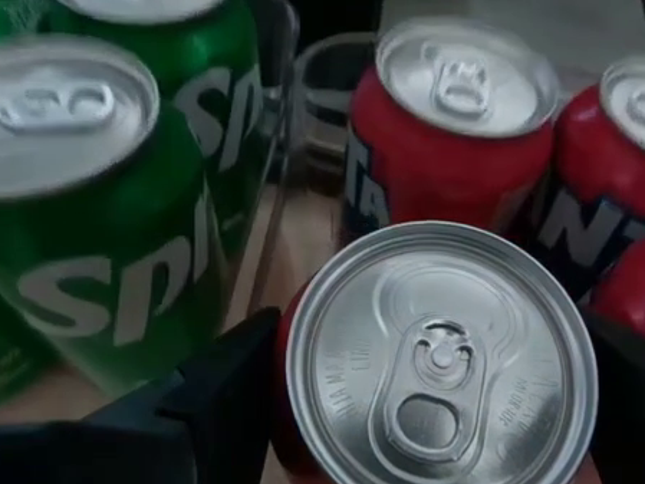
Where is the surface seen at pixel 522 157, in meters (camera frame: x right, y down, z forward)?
(0.061, -0.026, 0.136)

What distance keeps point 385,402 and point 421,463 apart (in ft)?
0.037

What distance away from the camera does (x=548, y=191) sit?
16.3cm

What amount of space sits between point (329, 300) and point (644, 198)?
11.0cm

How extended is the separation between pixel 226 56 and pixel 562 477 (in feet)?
0.487

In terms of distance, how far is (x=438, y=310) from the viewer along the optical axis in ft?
0.290

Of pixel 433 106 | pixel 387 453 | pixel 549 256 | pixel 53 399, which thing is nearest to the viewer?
pixel 387 453

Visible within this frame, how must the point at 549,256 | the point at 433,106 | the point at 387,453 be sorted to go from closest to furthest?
the point at 387,453
the point at 433,106
the point at 549,256

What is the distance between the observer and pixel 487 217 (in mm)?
143

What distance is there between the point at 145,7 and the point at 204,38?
19mm

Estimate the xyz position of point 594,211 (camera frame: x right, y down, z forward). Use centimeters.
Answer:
(9.0, -1.0, 14.6)

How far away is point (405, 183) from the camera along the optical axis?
0.473 ft

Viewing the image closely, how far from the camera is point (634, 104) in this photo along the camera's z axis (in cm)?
14.5

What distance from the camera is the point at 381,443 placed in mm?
77

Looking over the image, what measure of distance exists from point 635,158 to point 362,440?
0.403ft

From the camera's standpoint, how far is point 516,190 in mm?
140

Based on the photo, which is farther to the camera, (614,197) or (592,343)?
(614,197)

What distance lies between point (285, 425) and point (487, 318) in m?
0.042

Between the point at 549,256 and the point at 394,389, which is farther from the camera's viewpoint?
the point at 549,256

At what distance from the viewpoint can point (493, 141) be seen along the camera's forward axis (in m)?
0.133

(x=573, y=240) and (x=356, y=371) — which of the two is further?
(x=573, y=240)

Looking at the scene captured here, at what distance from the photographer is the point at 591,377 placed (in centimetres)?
7.6

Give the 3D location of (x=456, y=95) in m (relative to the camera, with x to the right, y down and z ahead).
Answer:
(0.041, -0.045, 0.140)
